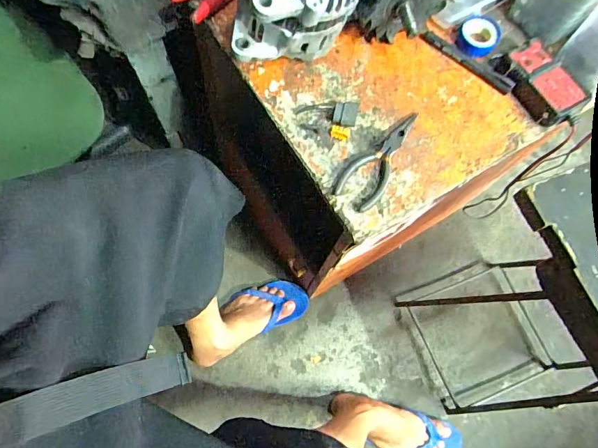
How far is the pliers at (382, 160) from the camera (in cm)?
48.5
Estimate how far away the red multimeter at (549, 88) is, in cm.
50.5
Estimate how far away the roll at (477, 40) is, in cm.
52.6
